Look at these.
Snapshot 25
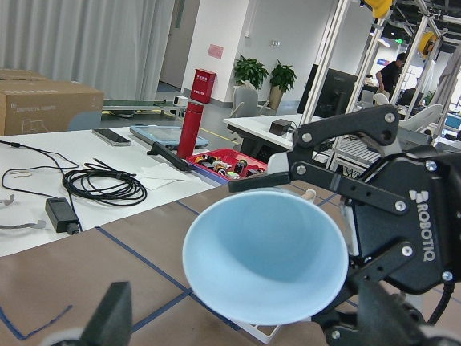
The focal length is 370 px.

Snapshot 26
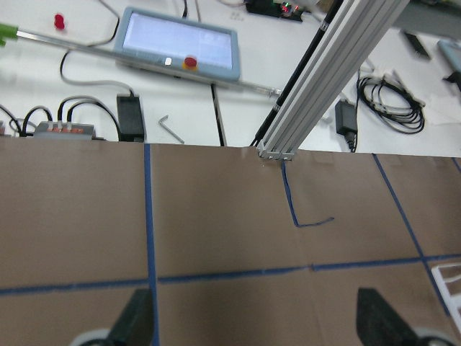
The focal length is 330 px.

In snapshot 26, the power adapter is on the right.
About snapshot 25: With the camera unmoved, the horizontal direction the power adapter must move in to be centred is right.
